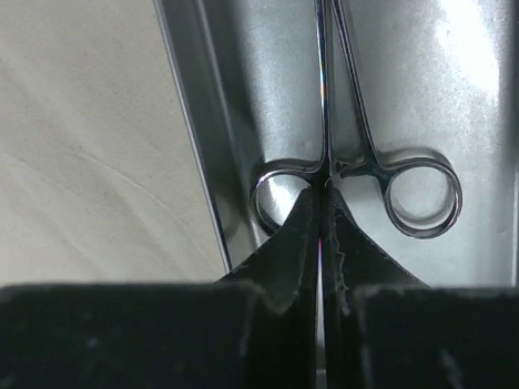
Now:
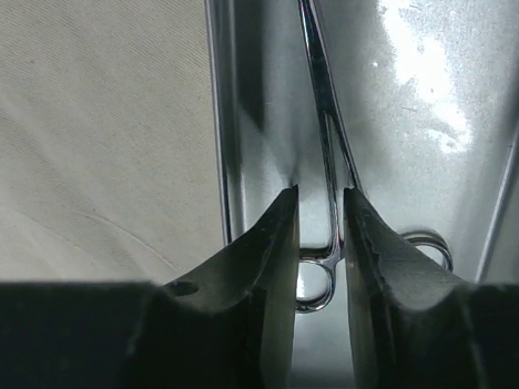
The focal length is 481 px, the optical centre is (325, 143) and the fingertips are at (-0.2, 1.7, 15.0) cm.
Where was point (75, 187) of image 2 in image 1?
[58, 121]
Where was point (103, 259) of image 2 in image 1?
[97, 205]
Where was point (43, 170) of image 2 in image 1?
[25, 103]
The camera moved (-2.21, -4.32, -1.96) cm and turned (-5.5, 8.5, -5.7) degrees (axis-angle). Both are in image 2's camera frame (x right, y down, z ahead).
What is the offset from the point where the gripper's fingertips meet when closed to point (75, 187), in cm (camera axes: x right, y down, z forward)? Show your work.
Match in image 1: (58, 121)
Lens distortion: small
Without the rotation = (58, 121) rotated by (5.5, -8.5, 5.7) degrees = (-42, 36)
Parallax in y = 36 − 187 = -151 px
Pixels from centre = 36 − 143 = -107 px
Depth = (focal length × move down − pixels from centre × move ahead) / parallax = (481 × (-4.32) − (-107) × (-1.96)) / (-151) = (-2077.92 − 209.72) / (-151) = -2287.64 / (-151) = 15.1 cm
Right of the camera = (x − centre x) × depth / focal length = (75 − 325) × 15.1 / 481 = -7.8 cm
Down from the camera = (y − centre y) × depth / focal length = (187 − 143) × 15.1 / 481 = 1.4 cm
Offset = (right, down, depth) − fingertips = (-7.8, 1.4, 15.1) − (-0.2, 1.7, 15.0) = (-7.6, -0.3, 0.1) cm
Is that point where the fingertips would close? no
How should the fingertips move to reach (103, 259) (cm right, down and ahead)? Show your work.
Match in image 1: (97, 205)
Lens distortion: small
Without the rotation = (97, 205) rotated by (5.5, -8.5, 5.7) degrees = (1, 133)
Parallax in y = 133 − 259 = -126 px
Pixels from centre = 133 − 143 = -10 px
Depth = (focal length × move down − pixels from centre × move ahead) / parallax = (481 × (-4.32) − (-10) × (-1.96)) / (-126) = (-2077.92 − 19.6) / (-126) = -2097.52 / (-126) = 16.6 cm
Right of the camera = (x − centre x) × depth / focal length = (103 − 325) × 16.6 / 481 = -7.7 cm
Down from the camera = (y − centre y) × depth / focal length = (259 − 143) × 16.6 / 481 = 4.0 cm
Offset = (right, down, depth) − fingertips = (-7.7, 4.0, 16.6) − (-0.2, 1.7, 15.0) = (-7.5, 2.3, 1.6) cm
Is that point where the fingertips would close? no
